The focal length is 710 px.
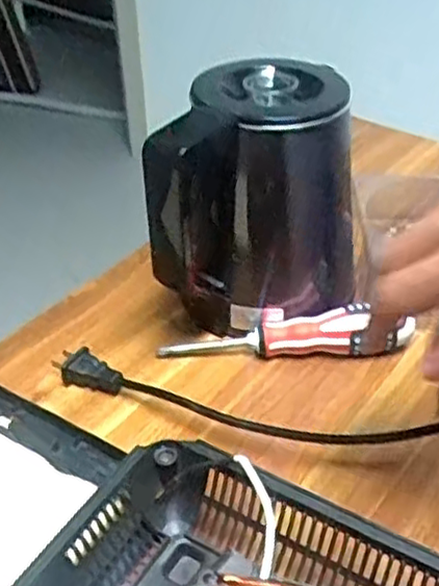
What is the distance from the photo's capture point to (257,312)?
0.53 meters

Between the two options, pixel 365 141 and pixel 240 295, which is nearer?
pixel 240 295

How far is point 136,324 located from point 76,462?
148mm

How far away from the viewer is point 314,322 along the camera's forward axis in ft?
1.68

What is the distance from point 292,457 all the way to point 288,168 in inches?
8.19

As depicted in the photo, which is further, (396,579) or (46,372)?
(46,372)

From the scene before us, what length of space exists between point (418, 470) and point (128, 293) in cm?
28.4

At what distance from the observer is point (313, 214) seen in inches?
21.56

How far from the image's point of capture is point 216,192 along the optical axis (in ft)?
1.67

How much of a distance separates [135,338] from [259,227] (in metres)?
0.13

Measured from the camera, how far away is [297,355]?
518 mm

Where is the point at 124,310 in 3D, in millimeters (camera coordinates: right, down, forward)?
(-77, 14, 579)

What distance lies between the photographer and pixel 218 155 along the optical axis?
492 millimetres

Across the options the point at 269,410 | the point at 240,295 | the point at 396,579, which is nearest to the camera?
the point at 396,579

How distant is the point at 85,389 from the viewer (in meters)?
0.51

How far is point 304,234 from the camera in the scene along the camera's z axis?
557mm

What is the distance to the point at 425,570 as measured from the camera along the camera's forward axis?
13.14 inches

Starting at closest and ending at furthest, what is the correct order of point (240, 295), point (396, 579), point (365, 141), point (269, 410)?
point (396, 579) → point (269, 410) → point (240, 295) → point (365, 141)

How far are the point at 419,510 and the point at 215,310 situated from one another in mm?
208

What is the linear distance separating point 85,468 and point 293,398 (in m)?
0.15

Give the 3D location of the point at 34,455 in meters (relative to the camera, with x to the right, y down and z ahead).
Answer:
(-0.117, 0.103, 0.455)

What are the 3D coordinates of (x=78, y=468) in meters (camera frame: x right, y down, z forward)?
(-0.087, 0.109, 0.443)

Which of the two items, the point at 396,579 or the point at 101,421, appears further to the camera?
the point at 101,421
